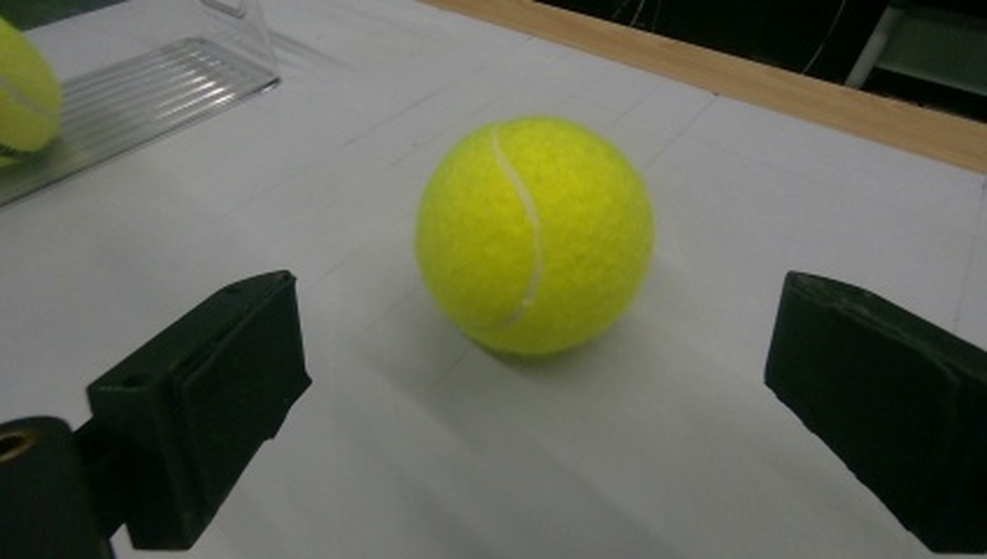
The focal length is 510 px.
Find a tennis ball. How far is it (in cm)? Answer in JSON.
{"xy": [536, 234], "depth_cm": 11.5}
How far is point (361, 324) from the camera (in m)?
0.166
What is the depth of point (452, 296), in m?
0.131
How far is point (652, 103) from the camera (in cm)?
26.1
